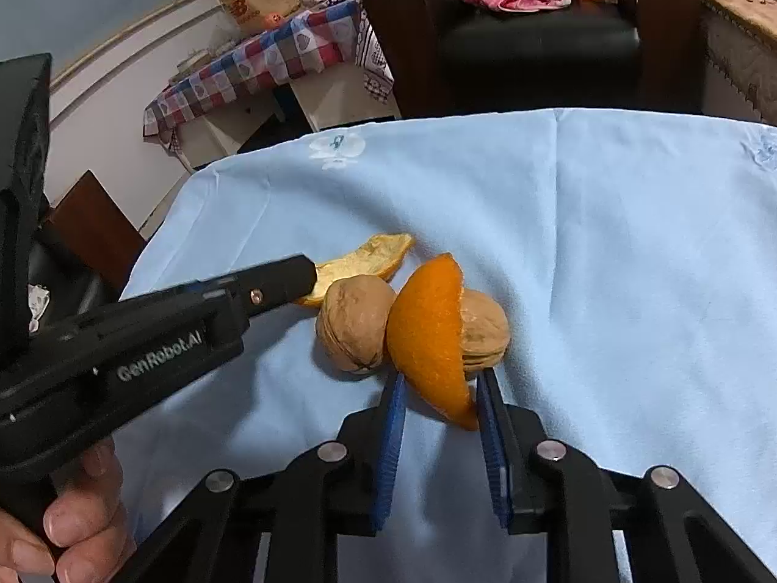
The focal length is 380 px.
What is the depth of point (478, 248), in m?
0.169
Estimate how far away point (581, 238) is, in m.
0.163
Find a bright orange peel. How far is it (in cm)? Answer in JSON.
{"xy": [423, 337], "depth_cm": 11.8}
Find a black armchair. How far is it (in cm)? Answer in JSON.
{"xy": [457, 56], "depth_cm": 88.4}
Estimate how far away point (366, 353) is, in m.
0.134
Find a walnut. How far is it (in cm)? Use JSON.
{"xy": [352, 317], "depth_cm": 13.3}
